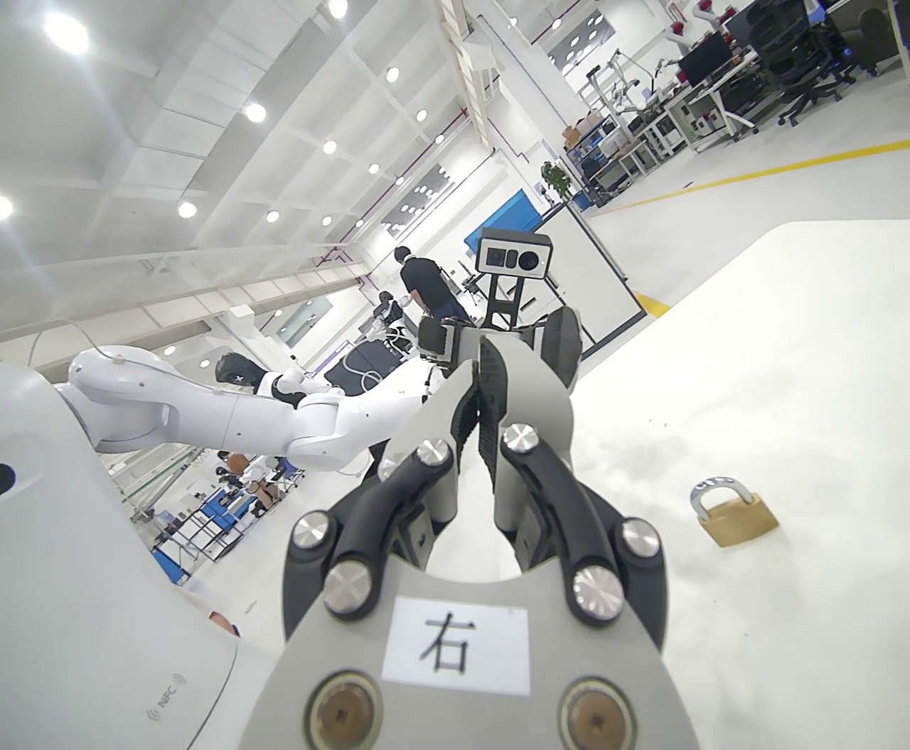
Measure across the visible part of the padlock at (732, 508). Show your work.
Actual span ≈ 4.2 cm
Opposite edges: (703, 528), (755, 493)
Span in pixels = √((755 − 703)² + (528 − 493)²) = 63 px
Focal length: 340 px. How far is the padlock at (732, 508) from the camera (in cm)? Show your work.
Depth = focal length × actual span / span in pixels = 340 × 4.2 / 63 = 22.7 cm
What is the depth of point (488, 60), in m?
4.667
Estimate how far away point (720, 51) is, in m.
3.450
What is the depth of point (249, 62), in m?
3.004
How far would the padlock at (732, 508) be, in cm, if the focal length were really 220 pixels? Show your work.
Depth = focal length × actual span / span in pixels = 220 × 4.2 / 63 = 14.7 cm
